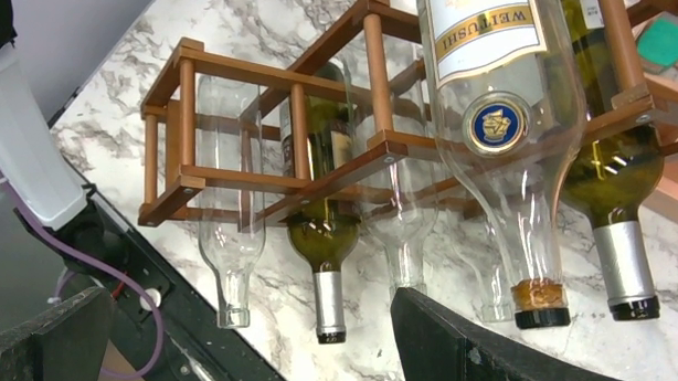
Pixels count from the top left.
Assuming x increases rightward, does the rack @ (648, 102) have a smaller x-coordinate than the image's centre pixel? No
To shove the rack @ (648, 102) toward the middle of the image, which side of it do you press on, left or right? Right
